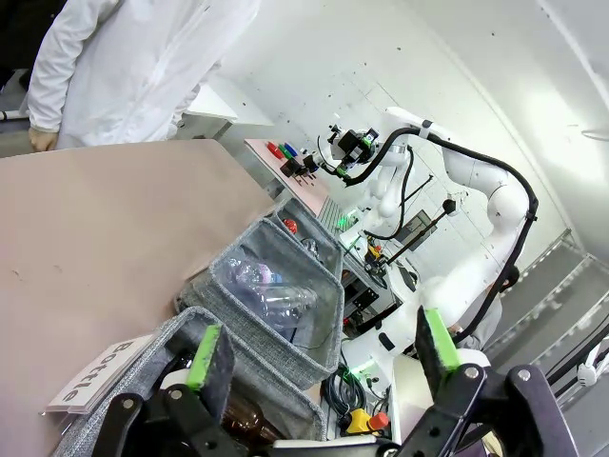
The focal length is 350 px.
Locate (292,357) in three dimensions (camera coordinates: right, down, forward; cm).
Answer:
(-1.6, 15.6, 41.7)

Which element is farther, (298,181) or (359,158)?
(298,181)

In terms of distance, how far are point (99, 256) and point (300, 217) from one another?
0.665 meters

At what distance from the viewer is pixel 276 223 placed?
2.430ft

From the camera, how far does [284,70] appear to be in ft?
10.535

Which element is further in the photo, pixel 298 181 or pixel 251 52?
pixel 251 52

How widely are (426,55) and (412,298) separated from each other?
2867mm

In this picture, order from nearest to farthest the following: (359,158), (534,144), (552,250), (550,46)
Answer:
(359,158) < (550,46) < (534,144) < (552,250)

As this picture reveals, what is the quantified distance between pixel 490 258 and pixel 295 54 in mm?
3034

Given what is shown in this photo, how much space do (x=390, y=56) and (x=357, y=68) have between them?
35.3 centimetres

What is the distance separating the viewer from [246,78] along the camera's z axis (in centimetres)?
326.4

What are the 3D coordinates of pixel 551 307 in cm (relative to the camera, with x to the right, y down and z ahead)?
(258.6, 77.7, 290.9)

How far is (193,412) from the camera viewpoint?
85mm

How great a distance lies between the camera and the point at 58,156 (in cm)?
43.0

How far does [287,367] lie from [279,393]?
0.131 feet

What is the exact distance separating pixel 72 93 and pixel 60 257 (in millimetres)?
460

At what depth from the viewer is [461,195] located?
10.748 ft

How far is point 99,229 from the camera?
0.420 m

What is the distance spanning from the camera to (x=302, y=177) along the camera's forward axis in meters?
2.269

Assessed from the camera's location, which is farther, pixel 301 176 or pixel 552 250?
pixel 552 250

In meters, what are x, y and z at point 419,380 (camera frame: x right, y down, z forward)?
(0.425, 0.545, 1.158)

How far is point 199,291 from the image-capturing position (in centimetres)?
41.4

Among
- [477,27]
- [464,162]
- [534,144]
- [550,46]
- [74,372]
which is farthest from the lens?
[534,144]
